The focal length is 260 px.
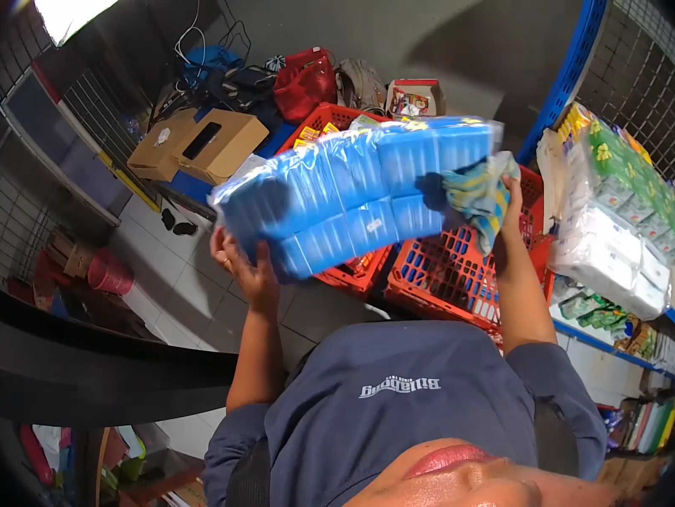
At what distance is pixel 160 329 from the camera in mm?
1307

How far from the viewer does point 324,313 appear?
49.96 inches

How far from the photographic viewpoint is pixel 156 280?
140.9 cm

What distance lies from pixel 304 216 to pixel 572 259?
44.8 cm

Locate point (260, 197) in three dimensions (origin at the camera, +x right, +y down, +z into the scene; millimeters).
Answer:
(-102, -73, 326)

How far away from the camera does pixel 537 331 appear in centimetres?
28.1

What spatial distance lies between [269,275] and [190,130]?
770 mm

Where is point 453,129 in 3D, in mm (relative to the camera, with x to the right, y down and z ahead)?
(154, -163, 291)

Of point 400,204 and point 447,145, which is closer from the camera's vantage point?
point 447,145

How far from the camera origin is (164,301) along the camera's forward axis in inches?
53.35

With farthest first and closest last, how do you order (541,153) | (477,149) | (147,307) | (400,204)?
(147,307) → (541,153) → (400,204) → (477,149)

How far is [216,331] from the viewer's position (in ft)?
4.320

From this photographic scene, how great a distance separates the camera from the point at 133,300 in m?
1.323

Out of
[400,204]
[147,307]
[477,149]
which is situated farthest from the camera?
[147,307]

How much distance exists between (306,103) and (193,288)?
48.54 inches

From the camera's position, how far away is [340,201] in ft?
1.221

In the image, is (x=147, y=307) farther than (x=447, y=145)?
Yes

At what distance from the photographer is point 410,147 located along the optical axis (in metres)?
0.313

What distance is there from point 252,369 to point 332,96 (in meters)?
0.766

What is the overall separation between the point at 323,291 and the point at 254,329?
2.961 ft

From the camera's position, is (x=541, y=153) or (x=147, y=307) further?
(x=147, y=307)

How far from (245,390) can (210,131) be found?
31.89 inches

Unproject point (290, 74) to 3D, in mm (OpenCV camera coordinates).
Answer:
(-158, -589, 700)
